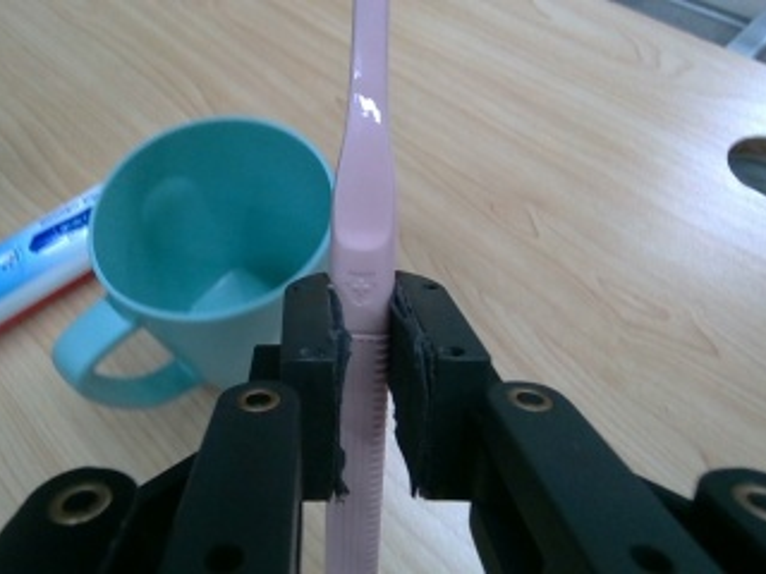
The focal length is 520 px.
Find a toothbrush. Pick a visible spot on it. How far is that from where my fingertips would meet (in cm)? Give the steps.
Where the fingertips would meet: at (356, 316), depth ≈ 11.2 cm
Toothbrush: at (362, 235), depth ≈ 9.1 cm
Forward = object depth - fingertip depth = 9.1 - 11.2 = -2.1 cm
Right of the fingertips ≈ -0.1 cm
Down from the fingertips ≈ -1.5 cm
Distance = √(forward² + right² + down²) = √((-2.1)² + (-0.1)² + (-1.5)²) = 2.6 cm
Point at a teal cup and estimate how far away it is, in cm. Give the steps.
Position in the image: (211, 211)
Opposite edges: (162, 402), (243, 117)
Apparent span = √((243 - 162)² + (402 - 117)²) = 296 px
Physical span ≈ 12.3 cm
Distance from the camera = focal length · physical span / apparent span = 520 · 12.3 / 296 = 21.6 cm
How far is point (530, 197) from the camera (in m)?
0.296
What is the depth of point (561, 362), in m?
0.248
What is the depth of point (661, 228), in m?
0.281
